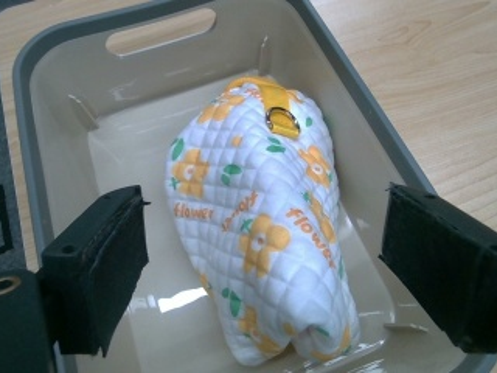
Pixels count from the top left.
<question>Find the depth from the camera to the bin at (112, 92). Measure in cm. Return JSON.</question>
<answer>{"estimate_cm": 27.3}</answer>
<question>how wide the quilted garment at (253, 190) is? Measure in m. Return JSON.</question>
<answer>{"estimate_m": 0.099}</answer>
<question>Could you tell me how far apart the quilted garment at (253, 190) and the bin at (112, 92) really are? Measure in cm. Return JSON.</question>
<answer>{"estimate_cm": 16.9}</answer>
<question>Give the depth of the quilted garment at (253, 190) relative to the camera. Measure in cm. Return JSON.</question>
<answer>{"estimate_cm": 16.9}</answer>
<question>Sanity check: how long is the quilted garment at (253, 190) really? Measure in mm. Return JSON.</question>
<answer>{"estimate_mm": 159}</answer>
